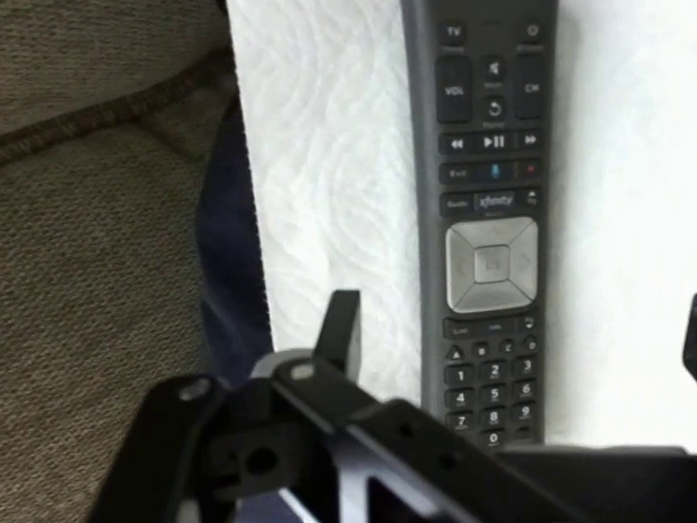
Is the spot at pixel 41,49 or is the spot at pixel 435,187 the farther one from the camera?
the spot at pixel 41,49

